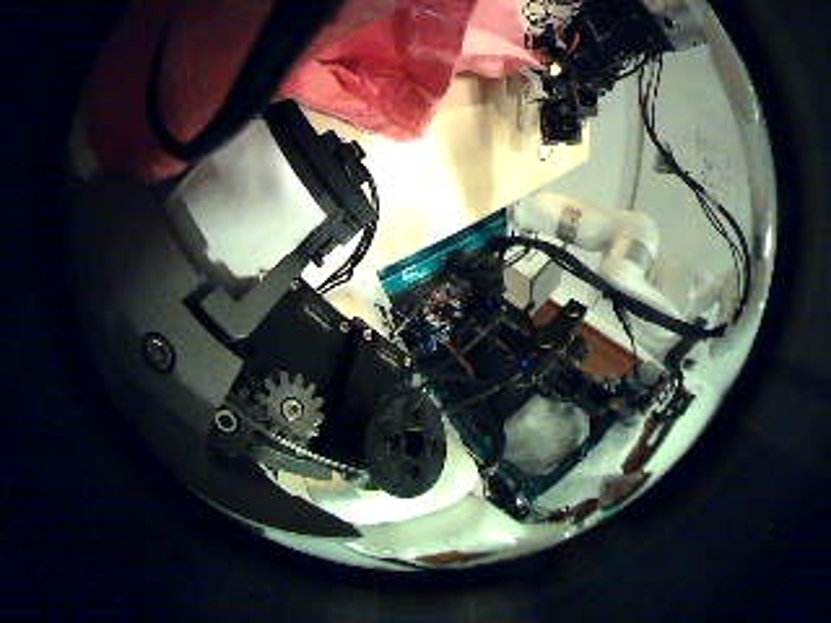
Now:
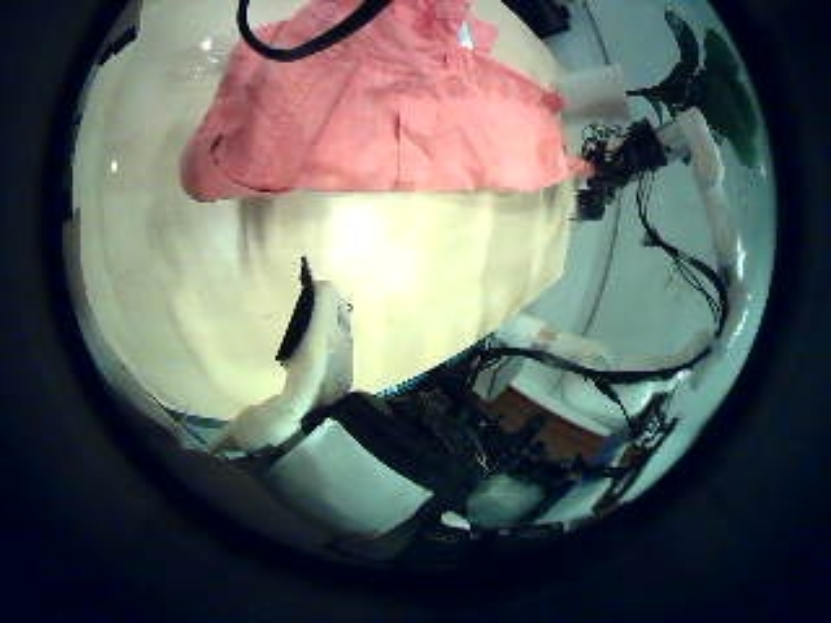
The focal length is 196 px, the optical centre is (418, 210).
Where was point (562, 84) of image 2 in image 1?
out of view
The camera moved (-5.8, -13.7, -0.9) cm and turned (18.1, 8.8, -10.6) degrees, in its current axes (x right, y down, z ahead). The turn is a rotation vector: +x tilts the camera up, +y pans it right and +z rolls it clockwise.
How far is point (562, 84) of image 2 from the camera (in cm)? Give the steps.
Match in image 1: out of view, so can't triangulate
Depth ~ 42.8 cm
